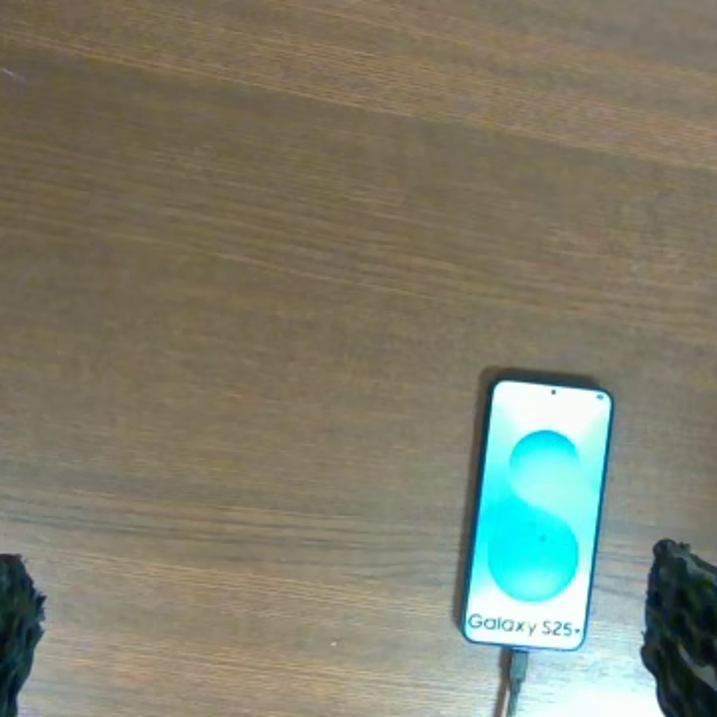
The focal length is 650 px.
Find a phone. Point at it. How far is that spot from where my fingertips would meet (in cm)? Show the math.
Where the fingertips would meet: pixel (339, 589), depth ≈ 9.5 cm
Phone: pixel (546, 419), depth ≈ 38.1 cm
Ahead = object depth − fingertip depth = 38.1 − 9.5 = 28.6 cm
Right of the fingertips ≈ 11.9 cm
Down from the fingertips ≈ 0.1 cm
Total distance = √(ahead² + right² + down²) = √(28.6² + 11.9² + 0.1²) = 31.0 cm
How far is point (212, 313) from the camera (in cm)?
37.5
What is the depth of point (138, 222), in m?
0.372
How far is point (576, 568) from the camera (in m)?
0.383
